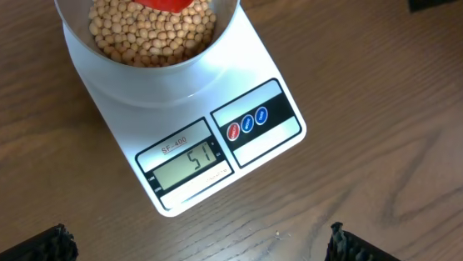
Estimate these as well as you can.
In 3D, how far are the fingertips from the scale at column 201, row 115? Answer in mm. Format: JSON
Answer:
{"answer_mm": 149}
